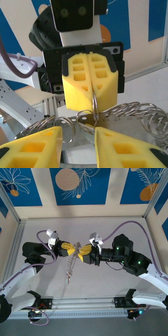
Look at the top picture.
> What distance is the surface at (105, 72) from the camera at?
Somewhere near 125 mm.
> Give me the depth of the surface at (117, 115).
Estimated at 119 mm.
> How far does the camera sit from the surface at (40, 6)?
The depth is 551 mm.
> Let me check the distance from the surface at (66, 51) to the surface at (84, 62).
It comes to 39 mm.
